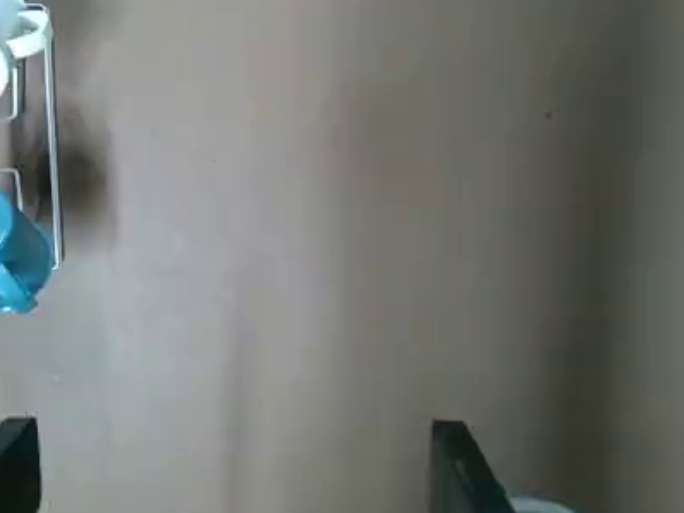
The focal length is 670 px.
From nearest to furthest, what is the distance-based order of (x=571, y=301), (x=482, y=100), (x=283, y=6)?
1. (x=283, y=6)
2. (x=482, y=100)
3. (x=571, y=301)

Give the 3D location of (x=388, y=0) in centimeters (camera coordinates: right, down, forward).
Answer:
(3.9, -21.9, 56.3)

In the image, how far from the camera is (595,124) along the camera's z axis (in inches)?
23.91

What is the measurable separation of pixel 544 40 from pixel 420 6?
113 mm

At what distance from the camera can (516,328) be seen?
0.635 metres

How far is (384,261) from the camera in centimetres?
60.7

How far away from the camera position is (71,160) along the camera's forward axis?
21.80 inches

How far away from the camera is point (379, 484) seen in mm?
649

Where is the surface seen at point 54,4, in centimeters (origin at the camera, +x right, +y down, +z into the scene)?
(-24.2, -21.2, 52.6)

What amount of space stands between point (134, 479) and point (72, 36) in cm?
40.5

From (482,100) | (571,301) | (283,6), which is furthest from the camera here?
(571,301)

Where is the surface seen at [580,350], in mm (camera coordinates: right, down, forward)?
(219, 87, 647)

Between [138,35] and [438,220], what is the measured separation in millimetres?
308

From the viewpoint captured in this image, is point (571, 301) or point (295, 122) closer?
point (295, 122)

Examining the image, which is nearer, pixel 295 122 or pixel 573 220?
pixel 295 122

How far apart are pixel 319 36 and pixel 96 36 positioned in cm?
19.0

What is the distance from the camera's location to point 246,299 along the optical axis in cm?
59.8

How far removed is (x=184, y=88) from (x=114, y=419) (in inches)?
12.13

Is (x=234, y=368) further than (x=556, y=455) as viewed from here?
No

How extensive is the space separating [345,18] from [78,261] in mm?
316

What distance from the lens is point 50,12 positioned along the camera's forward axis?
1.729 feet

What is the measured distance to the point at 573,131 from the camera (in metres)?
0.606

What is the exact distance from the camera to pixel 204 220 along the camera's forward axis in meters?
0.579
